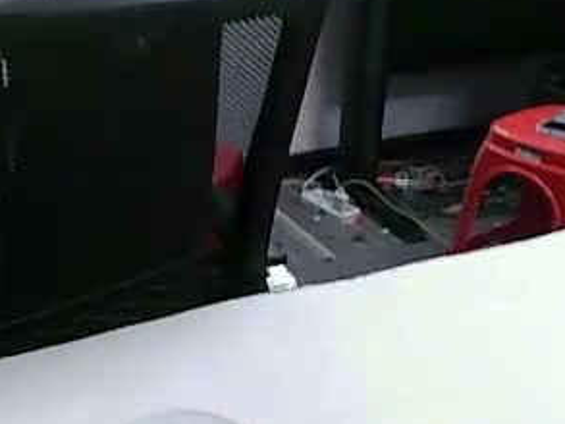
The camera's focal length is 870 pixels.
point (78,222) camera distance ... 62.0 centimeters
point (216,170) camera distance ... 66.6 centimeters
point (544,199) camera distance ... 167.6 centimeters
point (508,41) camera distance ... 227.3 centimeters
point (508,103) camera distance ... 237.5 centimeters
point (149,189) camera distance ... 63.8 centimeters
